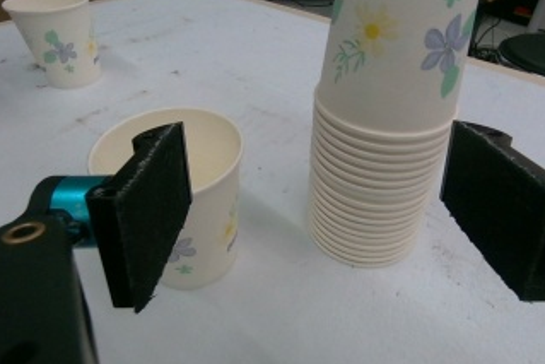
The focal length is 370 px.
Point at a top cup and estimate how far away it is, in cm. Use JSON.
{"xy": [405, 2], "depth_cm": 13.4}
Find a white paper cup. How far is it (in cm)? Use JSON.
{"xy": [48, 14], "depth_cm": 33.4}
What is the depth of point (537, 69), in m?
0.953
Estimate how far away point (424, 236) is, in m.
0.238
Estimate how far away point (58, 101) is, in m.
0.363
